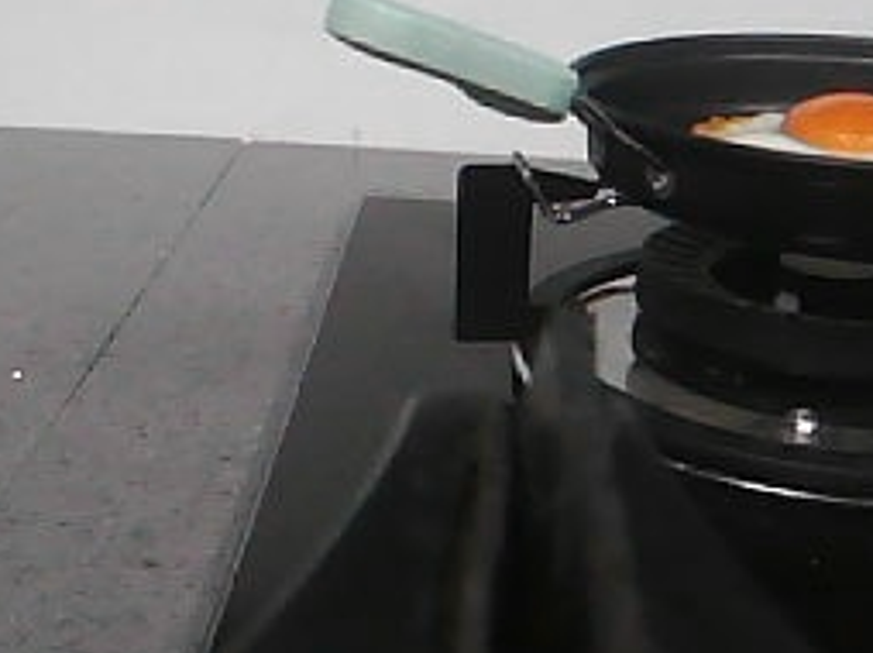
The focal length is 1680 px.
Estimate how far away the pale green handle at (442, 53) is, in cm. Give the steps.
True size ≈ 6.1 cm
Edge pixels: (329, 12), (571, 100)
Size in pixels = sqrt((571 - 329)^2 + (100 - 12)^2) = 258 px
Depth = focal length * true size / size in pixels = 1680 * 6.1 / 258 = 39.7 cm
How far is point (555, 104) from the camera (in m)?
0.40
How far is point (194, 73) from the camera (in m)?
0.73
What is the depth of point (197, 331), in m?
0.51
